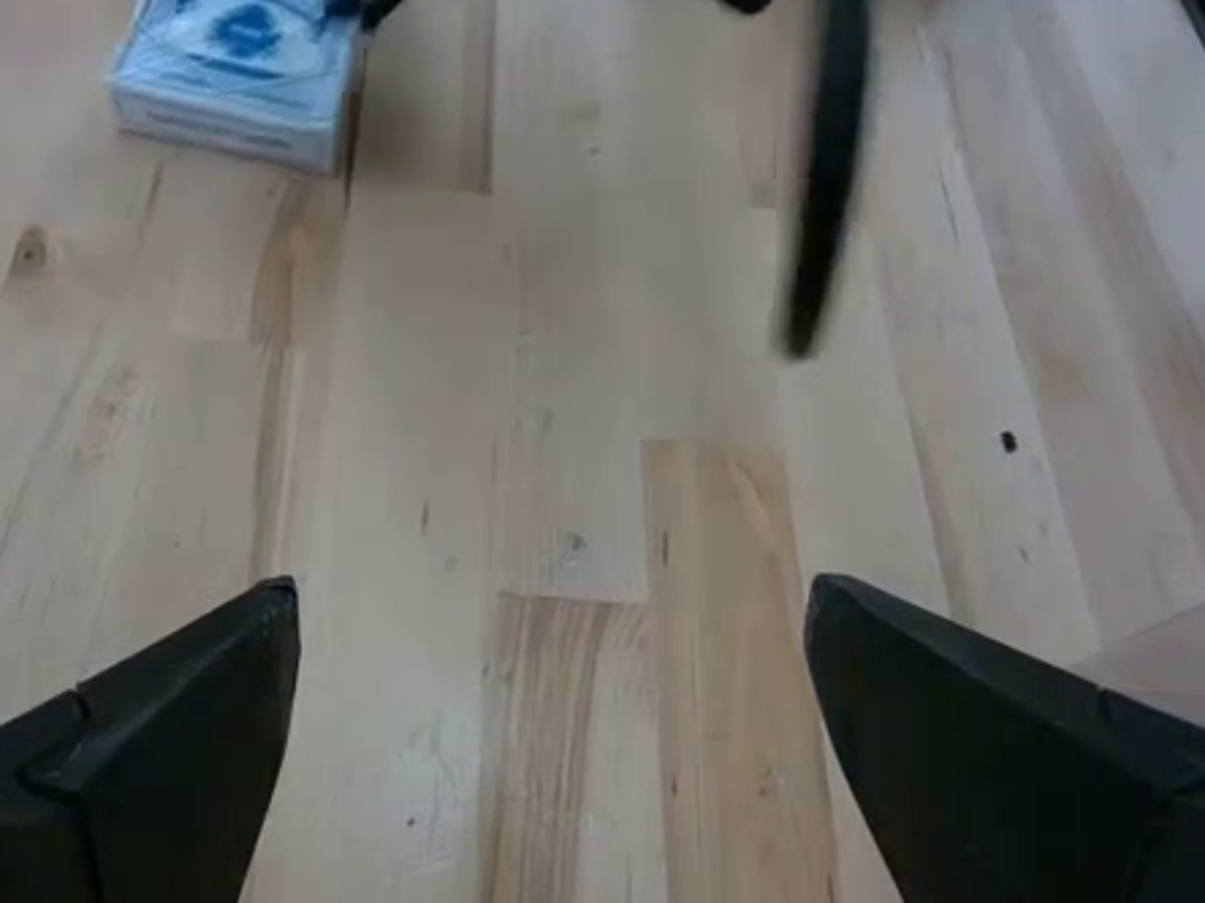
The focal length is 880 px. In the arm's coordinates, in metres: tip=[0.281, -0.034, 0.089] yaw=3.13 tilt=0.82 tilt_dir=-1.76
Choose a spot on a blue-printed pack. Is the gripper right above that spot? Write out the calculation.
Blue-printed pack: at (234, 58)
Spot straight below the gripper: (443, 738)
Gap right in the image: about -0.067 m
Gap up in the image: about 0.186 m
Image right, in the arm's axes = (cos(yaw), sin(yaw)) = (cos(3.13), sin(3.13)) = (-1.000, 0.012)
Image up, in the arm's axes = (-sin(yaw), cos(yaw)) = (-0.012, -1.000)
Move = gap right * image right + gap up * image up = -0.067 * (-1.000, 0.012) + 0.186 * (-0.012, -1.000) = (0.065, -0.187) m
New position = tip + move = (0.281, -0.034) + (0.065, -0.187) = (0.346, -0.221) m
Distance to move = sqrt(0.065^2 + (-0.187)^2) = 0.198 m
Lined up (within 0.02 m)? 0.198 >= 0.02, so no
